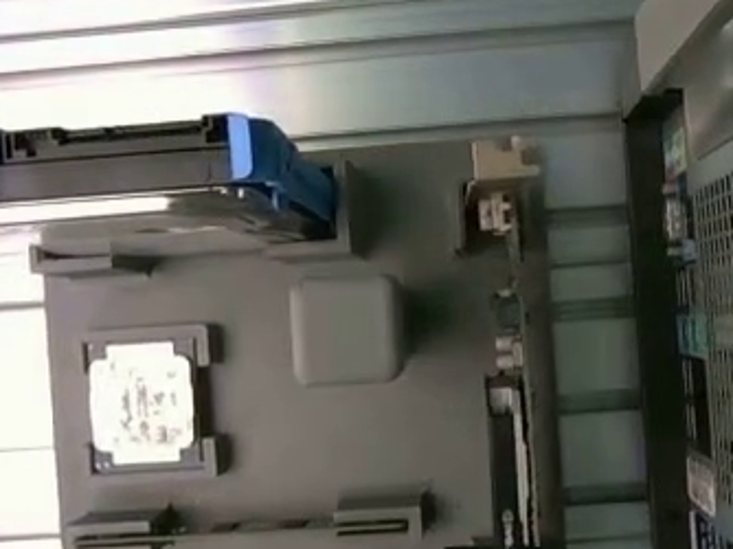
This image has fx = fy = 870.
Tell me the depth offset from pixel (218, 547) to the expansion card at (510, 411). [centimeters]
-8.3

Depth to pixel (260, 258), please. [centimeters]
37.2

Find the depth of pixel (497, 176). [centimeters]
24.6

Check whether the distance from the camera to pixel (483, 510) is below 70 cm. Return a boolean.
true

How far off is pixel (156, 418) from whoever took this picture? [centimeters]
36.4

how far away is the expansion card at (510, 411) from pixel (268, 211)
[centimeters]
10.5

